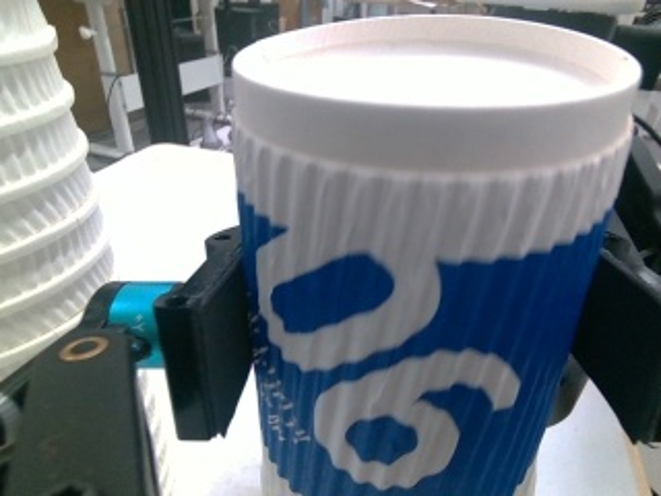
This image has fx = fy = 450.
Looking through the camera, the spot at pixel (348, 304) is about 6.6 cm away.
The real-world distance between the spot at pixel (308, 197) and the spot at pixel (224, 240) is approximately 4.3 cm.
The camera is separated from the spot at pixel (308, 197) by 6.1 cm.
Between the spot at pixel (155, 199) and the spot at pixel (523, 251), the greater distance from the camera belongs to the spot at pixel (155, 199).
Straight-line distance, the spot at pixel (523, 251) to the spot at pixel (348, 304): 2.6 cm.
